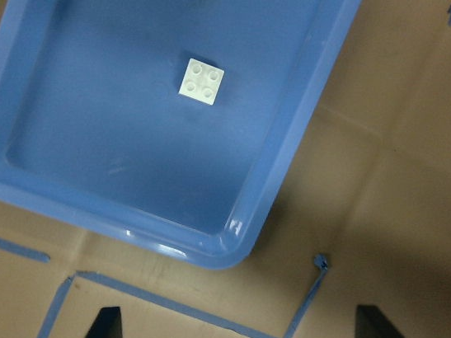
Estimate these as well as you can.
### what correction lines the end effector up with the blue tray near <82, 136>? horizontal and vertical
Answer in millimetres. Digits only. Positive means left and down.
+138, -70

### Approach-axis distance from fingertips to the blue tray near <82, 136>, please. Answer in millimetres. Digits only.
222

